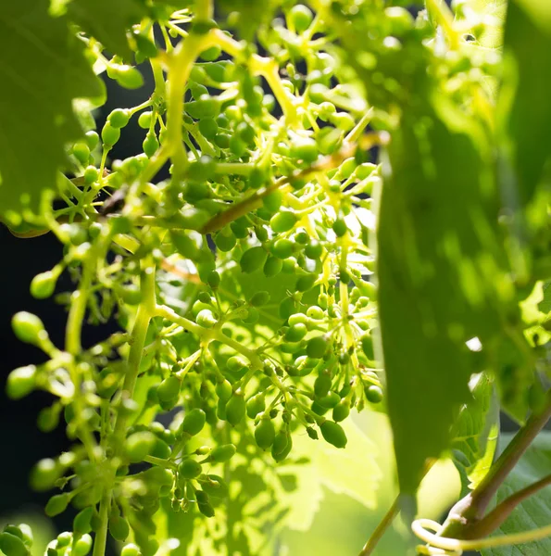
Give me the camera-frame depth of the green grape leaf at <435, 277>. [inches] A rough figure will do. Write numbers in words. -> six inches
